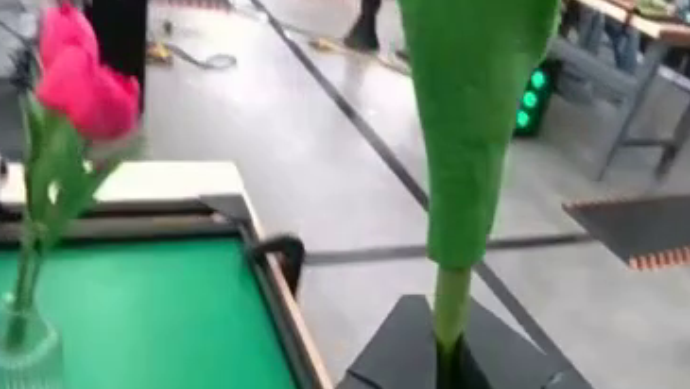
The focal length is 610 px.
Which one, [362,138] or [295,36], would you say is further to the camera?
[295,36]

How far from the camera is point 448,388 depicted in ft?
0.284

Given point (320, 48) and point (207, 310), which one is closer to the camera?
point (207, 310)

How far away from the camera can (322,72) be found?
386.7cm

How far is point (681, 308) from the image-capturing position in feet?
7.933

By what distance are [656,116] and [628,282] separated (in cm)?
181.6

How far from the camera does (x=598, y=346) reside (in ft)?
6.916

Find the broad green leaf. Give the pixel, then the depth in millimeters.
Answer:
(479, 57), 73 millimeters

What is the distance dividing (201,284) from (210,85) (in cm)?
277.0

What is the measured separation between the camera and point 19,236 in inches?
28.03

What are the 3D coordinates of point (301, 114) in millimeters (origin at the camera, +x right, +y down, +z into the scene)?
(-228, -422, 3291)

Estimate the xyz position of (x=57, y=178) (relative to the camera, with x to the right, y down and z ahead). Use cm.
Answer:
(-19.1, -1.0, 41.4)

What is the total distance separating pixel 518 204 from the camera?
2.915 metres

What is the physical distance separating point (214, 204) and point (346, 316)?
4.040 ft

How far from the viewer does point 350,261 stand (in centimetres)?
226.2

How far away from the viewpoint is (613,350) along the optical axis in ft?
6.905

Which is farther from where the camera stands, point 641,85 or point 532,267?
point 641,85

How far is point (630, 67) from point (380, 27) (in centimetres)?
202.0
